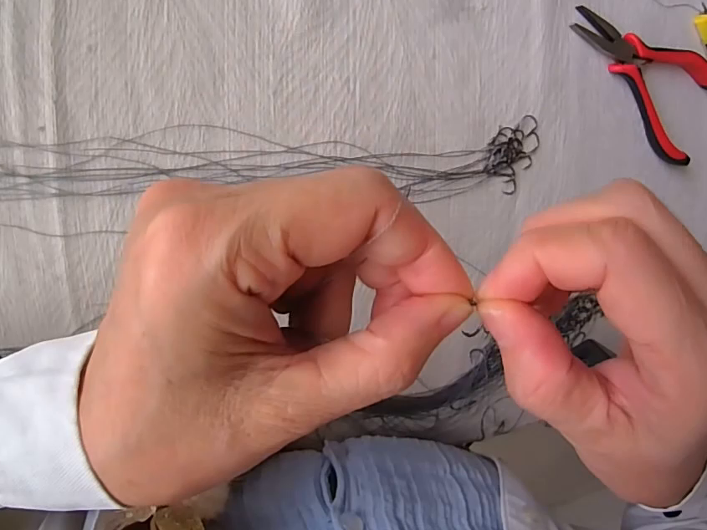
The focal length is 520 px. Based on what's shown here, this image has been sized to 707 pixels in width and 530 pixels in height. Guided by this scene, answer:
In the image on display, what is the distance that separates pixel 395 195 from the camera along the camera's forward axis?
11.0cm

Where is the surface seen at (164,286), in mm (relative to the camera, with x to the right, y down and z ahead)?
(-36, 5, 95)

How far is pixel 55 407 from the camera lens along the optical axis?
116 millimetres

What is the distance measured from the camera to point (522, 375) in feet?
0.399

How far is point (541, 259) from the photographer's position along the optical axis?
0.112m

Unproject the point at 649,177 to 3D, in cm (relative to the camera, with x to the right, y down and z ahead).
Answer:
(18.2, -5.0, 27.6)

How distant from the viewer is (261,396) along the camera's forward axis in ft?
0.367

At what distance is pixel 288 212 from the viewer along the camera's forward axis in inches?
3.96

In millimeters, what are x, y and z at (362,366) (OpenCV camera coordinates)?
(2, 23, 115)

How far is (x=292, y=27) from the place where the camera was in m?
0.200

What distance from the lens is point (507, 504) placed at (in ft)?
0.701

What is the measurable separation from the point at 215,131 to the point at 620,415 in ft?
0.606

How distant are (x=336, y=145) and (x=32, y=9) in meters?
0.151

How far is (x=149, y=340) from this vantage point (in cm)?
10.0
